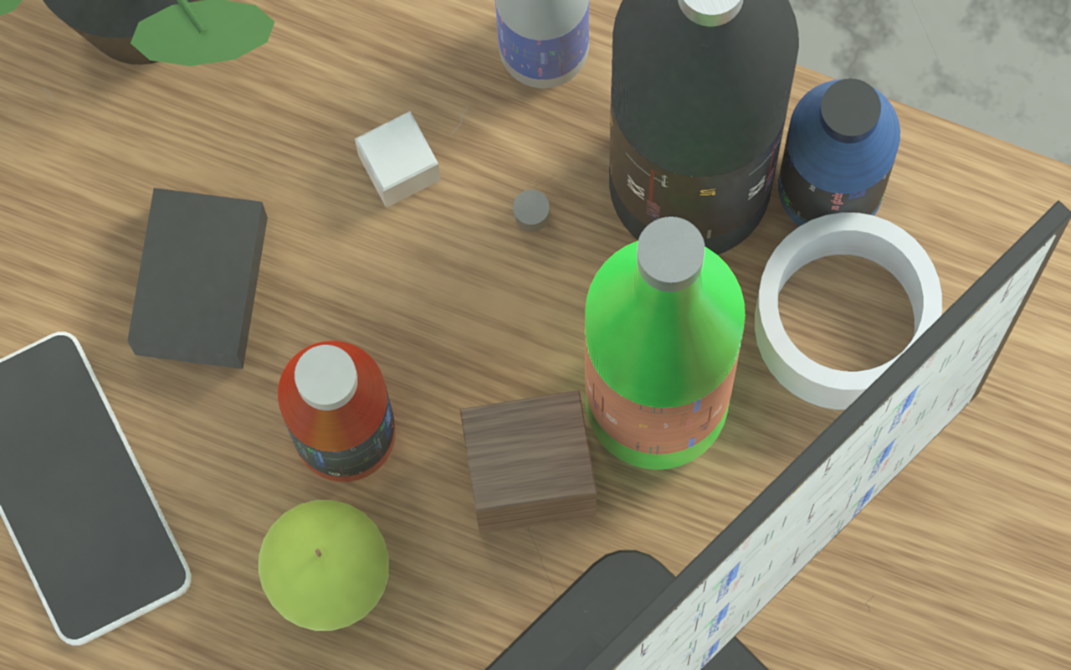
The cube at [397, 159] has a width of 0.04 m.
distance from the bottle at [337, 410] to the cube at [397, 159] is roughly 0.18 m
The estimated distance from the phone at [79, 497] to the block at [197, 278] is 0.13 m.
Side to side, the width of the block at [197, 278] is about 0.06 m.
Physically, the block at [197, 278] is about 0.09 m in length.
